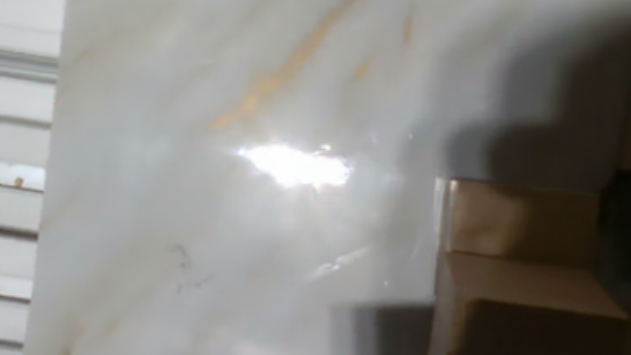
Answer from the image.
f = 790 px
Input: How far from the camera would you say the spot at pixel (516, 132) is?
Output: About 0.319m.
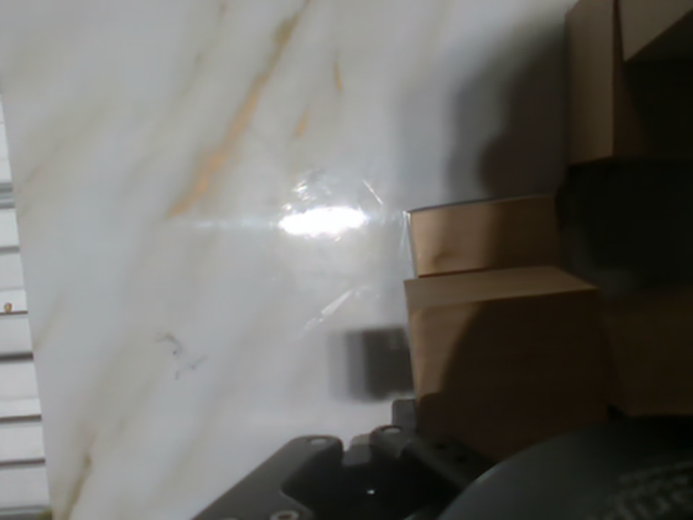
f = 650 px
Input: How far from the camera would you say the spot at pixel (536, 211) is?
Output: About 0.219m.
